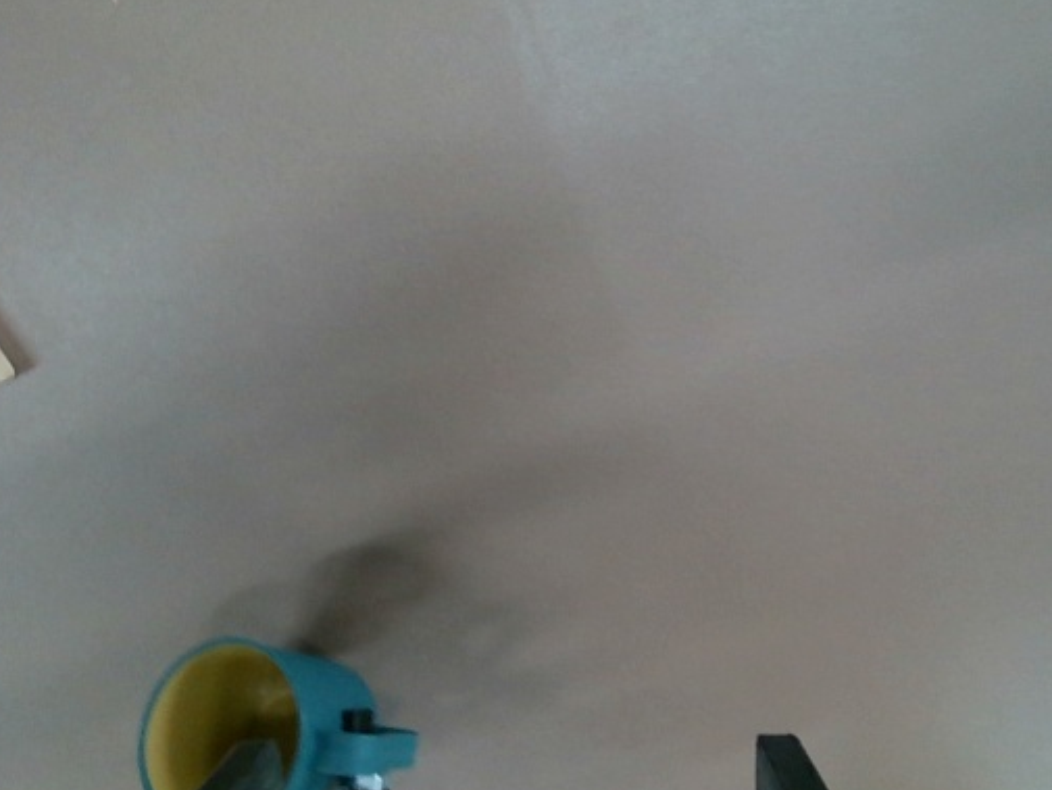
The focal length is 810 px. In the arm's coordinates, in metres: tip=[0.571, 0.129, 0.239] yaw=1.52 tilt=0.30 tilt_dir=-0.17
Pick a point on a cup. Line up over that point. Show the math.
Cup: pixel (238, 716)
Where the gripper would land: (562, 384)
Gap right in the image ~ -0.155 m
Gap up in the image ~ -0.143 m
Image right, in the arm's axes = (cos(yaw), sin(yaw)) = (cos(1.52), sin(1.52)) = (0.051, 0.999)
Image up, in the arm's axes = (-sin(yaw), cos(yaw)) = (-0.999, 0.051)
Move = gap right * image right + gap up * image up = -0.155 * (0.051, 0.999) + (-0.143) * (-0.999, 0.051) = (0.135, -0.162) m
Target = tip + move = (0.571, 0.129) + (0.135, -0.162) = (0.706, -0.033) m
Distance to move = sqrt(0.135**2 + (-0.162)**2) = 0.211 m
Lined up before the move (within 0.02 m)? 0.211 >= 0.02, so no
